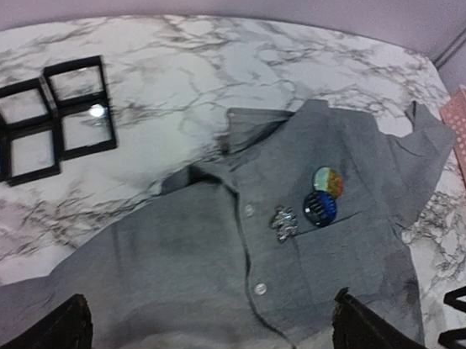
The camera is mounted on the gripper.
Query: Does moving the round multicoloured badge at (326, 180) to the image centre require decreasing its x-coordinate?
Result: yes
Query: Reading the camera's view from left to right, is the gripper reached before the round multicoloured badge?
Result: yes
